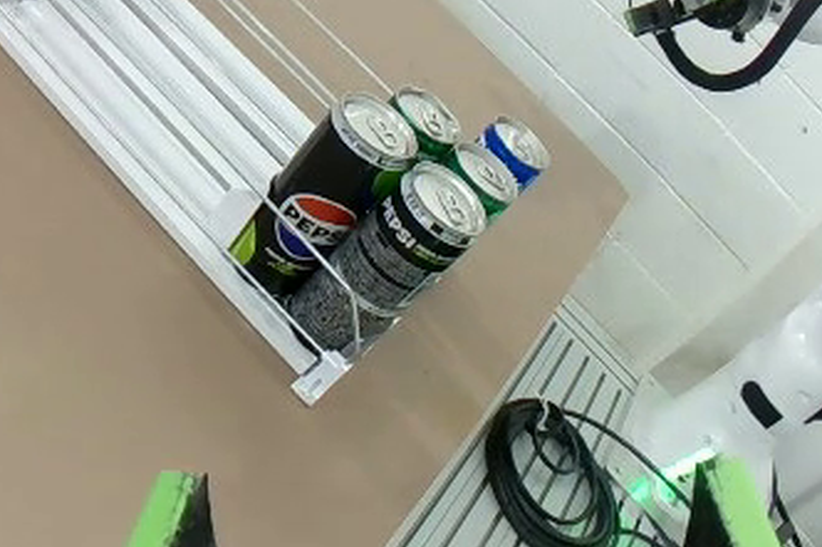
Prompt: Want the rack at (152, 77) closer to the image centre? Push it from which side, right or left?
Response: Left

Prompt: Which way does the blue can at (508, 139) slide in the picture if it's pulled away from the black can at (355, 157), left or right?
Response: Right

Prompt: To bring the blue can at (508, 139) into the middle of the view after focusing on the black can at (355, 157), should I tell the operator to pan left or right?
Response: Right

